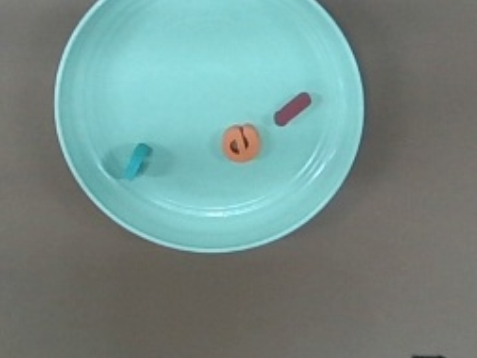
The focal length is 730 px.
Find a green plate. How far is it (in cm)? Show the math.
Position in the image: (193, 49)
Edge pixels: (55, 105), (362, 105)
Size in pixels = 362 - 55 = 307 px
Physical size ≈ 19.7 cm
Distance from the camera = focal length * physical size / size in pixels = 730 * 19.7 / 307 = 46.8 cm
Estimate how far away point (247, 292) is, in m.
0.535
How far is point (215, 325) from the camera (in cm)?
54.3
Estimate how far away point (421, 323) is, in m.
0.542
